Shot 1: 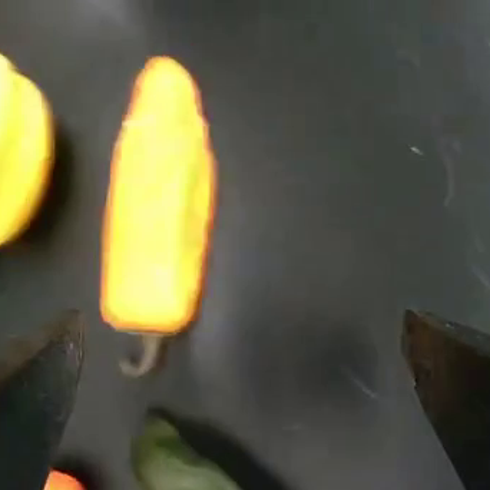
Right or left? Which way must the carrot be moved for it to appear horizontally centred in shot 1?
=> right
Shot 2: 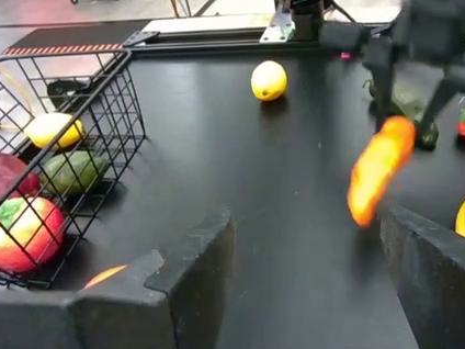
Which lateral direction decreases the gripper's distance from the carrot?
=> right
